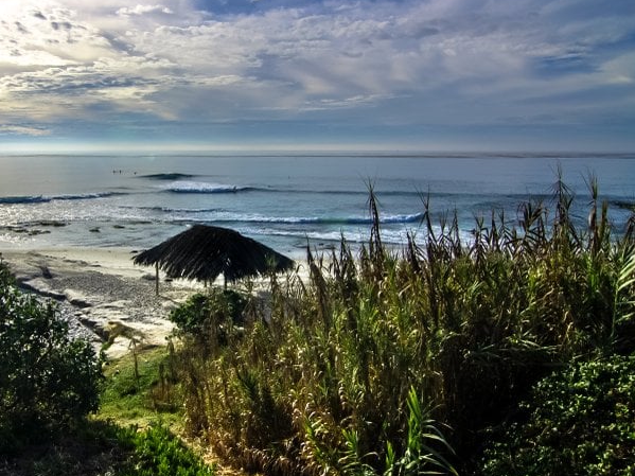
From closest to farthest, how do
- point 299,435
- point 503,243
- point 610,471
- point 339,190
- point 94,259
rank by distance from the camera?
point 610,471, point 299,435, point 503,243, point 94,259, point 339,190

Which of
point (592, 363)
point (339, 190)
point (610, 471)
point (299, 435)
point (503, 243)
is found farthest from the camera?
point (339, 190)

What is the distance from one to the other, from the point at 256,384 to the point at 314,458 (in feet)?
2.93

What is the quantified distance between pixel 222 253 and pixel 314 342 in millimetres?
7131

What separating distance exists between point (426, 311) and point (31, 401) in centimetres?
363

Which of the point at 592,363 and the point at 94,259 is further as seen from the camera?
the point at 94,259

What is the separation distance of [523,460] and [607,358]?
90 centimetres

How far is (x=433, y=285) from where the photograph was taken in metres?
3.66

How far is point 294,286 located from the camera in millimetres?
5503

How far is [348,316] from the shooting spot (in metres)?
3.79

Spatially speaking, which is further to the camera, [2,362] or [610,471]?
[2,362]

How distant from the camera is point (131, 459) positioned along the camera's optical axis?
13.4 feet

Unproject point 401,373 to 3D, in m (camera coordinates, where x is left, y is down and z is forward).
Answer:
(-0.54, 0.88, 3.29)

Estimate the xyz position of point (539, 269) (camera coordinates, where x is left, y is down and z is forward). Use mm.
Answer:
(-1762, 253, 4081)

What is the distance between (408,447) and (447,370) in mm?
860

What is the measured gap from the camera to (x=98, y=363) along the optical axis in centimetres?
513

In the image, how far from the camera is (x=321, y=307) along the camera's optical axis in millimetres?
4213

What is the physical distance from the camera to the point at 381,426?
3354mm

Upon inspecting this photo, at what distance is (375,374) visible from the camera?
11.3 ft

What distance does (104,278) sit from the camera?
14939 mm

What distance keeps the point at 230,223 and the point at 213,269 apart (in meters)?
22.1

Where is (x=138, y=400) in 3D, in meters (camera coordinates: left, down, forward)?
(2.40, 2.17, 6.74)
